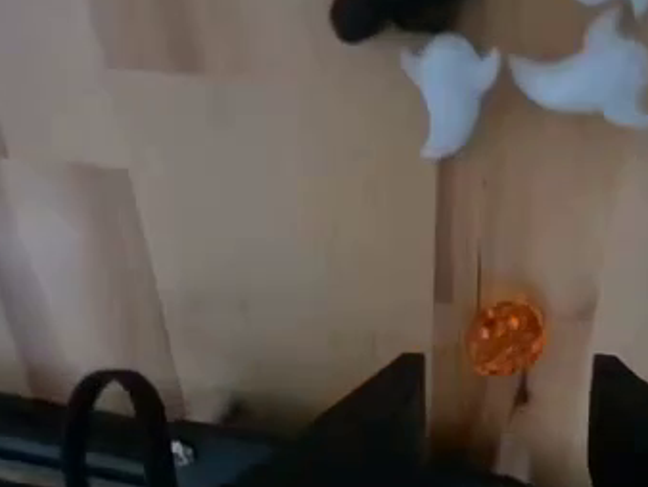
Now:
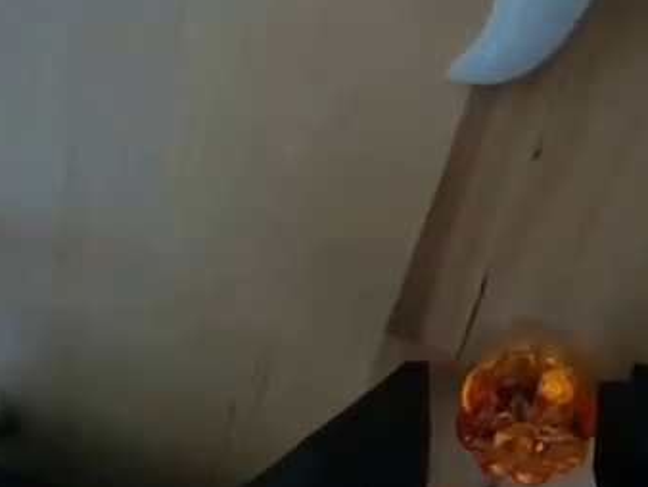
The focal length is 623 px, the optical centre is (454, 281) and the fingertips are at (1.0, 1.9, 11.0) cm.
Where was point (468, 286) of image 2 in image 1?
[471, 264]
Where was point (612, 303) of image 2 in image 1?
[550, 257]
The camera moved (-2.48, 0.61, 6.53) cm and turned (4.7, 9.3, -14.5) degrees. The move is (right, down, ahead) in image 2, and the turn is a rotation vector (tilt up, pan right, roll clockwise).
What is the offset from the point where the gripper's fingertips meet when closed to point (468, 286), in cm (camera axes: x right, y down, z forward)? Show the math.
In image 1: (471, 264)
Lens distortion: small
Corrected for the turn = (471, 264) rotated by (-4.7, -9.3, 14.5) degrees = (368, 307)
Parallax in x = 368 - 468 = -100 px
Pixels from centre = 368 - 454 = -86 px
Depth = (focal length * move right - pixels from centre * move ahead) / parallax = (623 * (-2.48) - (-86) * 6.53) / (-100) = (-1545.04 - (-561.58)) / (-100) = -983.46 / (-100) = 9.8 cm
Right of the camera = (x - centre x) * depth / focal length = (468 - 454) * 9.8 / 623 = 0.2 cm
Down from the camera = (y - centre y) * depth / focal length = (286 - 281) * 9.8 / 623 = 0.1 cm
From the fingertips = (right, down, depth) - fingertips = (0.2, 0.1, 9.8) - (1.0, 1.9, 11.0) = (-0.8, -1.8, -1.2) cm
Between the fingers? no
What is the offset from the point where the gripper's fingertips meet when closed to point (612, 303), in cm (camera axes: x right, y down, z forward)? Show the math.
In image 1: (550, 257)
Lens distortion: small
Corrected for the turn = (550, 257) rotated by (-4.7, -9.3, 14.5) degrees = (446, 320)
Parallax in x = 446 - 612 = -166 px
Pixels from centre = 446 - 454 = -8 px
Depth = (focal length * move right - pixels from centre * move ahead) / parallax = (623 * (-2.48) - (-8) * 6.53) / (-166) = (-1545.04 - (-52.24)) / (-166) = -1492.8 / (-166) = 9.0 cm
Right of the camera = (x - centre x) * depth / focal length = (612 - 454) * 9.0 / 623 = 2.3 cm
Down from the camera = (y - centre y) * depth / focal length = (303 - 281) * 9.0 / 623 = 0.3 cm
From the fingertips = (right, down, depth) - fingertips = (2.3, 0.3, 9.0) - (1.0, 1.9, 11.0) = (1.3, -1.6, -2.0) cm
Between the fingers? no
